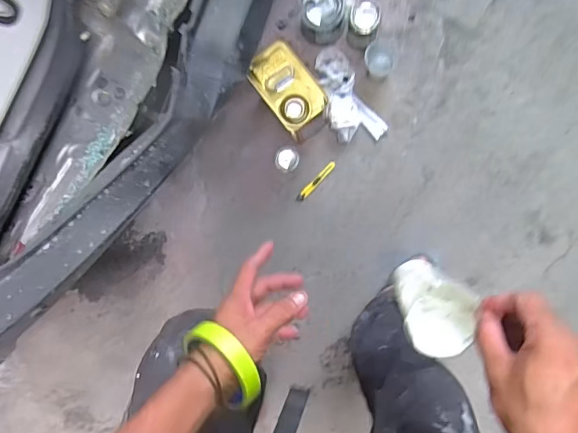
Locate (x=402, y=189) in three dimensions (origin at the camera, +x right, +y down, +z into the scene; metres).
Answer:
(0.271, -0.064, 1.075)

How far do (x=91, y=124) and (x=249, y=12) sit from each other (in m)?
0.287

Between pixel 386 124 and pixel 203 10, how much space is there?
547mm

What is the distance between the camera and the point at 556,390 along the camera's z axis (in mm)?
326

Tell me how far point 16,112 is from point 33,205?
0.171 m

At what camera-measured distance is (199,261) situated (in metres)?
1.124

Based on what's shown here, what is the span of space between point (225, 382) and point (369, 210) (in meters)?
0.736

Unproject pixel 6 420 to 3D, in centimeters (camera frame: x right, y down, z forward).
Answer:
(-73.0, 52.9, 118.0)

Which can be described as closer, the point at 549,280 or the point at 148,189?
the point at 148,189

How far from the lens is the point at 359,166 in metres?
1.067

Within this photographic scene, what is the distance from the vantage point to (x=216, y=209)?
1115mm

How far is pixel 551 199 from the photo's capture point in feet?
3.483

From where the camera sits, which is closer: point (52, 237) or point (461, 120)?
point (52, 237)

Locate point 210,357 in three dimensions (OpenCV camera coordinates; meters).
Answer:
(-0.071, 0.128, 0.412)

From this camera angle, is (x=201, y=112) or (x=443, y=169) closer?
(x=201, y=112)

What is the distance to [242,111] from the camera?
1.071 metres

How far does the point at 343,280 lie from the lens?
1109mm

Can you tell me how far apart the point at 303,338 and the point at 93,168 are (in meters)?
0.657

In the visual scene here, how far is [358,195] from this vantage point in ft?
3.536

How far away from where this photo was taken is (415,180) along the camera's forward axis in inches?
42.17

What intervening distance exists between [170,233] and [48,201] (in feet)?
1.445
